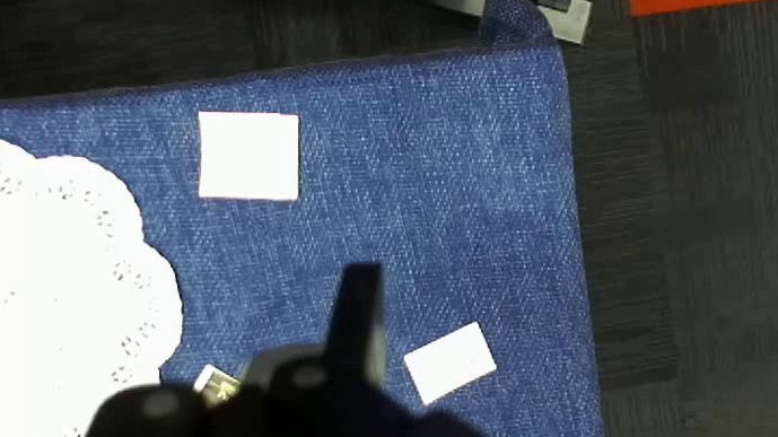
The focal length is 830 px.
- Asked which side of the pale square card seen at <248, 157> the small white card seen at <451, 363> is on, which answer would be a lie, right or left?
- Left.
- Is a leftward move in the image the correct choice for getting from the pale square card seen at <248, 157> to the small white card seen at <451, 363>?
- No.
